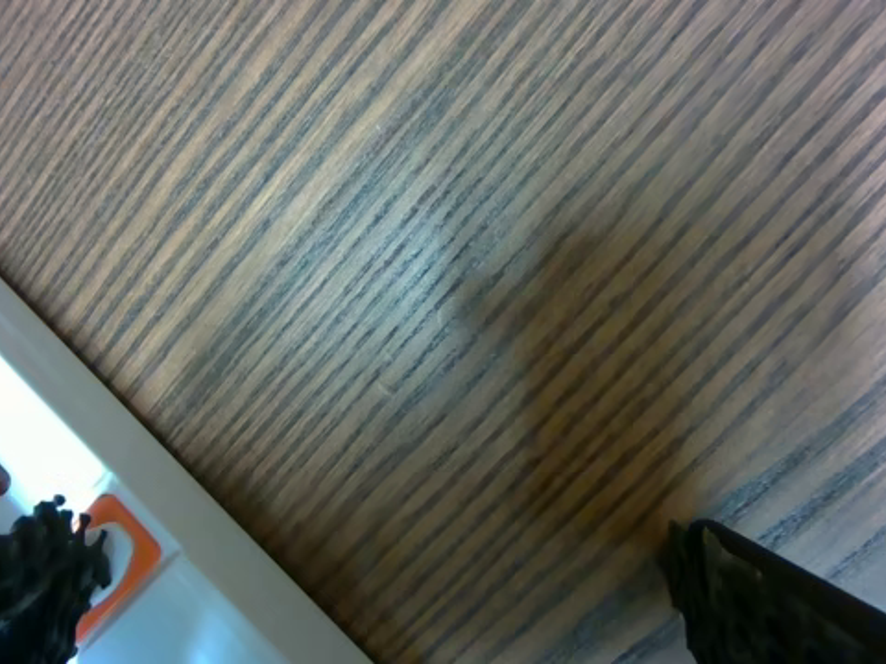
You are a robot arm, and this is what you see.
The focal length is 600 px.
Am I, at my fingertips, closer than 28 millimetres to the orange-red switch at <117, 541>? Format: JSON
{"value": false}
